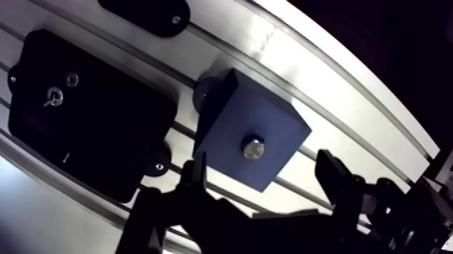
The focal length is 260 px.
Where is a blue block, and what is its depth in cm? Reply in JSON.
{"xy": [244, 112], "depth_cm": 20.1}
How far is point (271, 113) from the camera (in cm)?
20.2
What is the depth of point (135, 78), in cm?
26.2
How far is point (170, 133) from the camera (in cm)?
28.9
